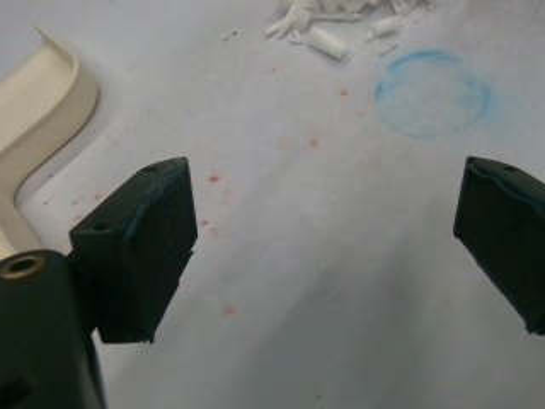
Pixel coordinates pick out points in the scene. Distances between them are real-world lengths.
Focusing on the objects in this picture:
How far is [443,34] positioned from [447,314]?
0.126 m

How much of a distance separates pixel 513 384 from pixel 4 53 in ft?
1.166

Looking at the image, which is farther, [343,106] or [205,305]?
[343,106]

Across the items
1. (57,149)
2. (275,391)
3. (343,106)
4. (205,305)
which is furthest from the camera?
(57,149)

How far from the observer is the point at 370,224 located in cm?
13.1

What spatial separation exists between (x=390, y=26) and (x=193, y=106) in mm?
105

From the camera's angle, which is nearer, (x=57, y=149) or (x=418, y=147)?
(x=418, y=147)

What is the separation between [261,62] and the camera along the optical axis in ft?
0.630

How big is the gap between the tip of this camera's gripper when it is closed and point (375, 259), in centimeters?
3.6

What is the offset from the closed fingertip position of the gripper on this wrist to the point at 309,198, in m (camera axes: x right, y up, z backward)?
(0.000, -0.002, -0.037)

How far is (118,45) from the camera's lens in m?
0.242

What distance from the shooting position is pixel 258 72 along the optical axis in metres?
0.189

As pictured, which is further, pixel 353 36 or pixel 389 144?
pixel 353 36

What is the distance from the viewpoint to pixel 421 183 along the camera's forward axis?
0.132m

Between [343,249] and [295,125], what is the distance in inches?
2.50

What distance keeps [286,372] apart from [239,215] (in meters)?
0.062

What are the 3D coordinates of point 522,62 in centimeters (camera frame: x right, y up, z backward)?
(10.3, 5.9, -14.3)

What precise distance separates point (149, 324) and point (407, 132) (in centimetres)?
11.6

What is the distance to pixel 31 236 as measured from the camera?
173 mm

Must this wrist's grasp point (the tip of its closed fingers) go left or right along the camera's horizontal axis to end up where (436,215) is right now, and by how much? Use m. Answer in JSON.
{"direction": "right", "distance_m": 0.043}

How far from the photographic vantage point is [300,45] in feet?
0.619

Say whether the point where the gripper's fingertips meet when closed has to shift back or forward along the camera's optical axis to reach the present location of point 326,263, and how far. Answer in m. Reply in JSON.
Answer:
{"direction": "forward", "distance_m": 0.023}

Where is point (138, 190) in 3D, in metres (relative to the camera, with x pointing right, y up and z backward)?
(-0.031, 0.003, -0.089)

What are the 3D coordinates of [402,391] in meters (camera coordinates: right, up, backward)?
(0.038, -0.054, -0.104)

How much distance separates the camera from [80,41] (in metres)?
0.258

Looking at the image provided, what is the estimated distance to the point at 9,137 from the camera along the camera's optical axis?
22.4cm

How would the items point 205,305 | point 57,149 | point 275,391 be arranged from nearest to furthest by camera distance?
1. point 275,391
2. point 205,305
3. point 57,149
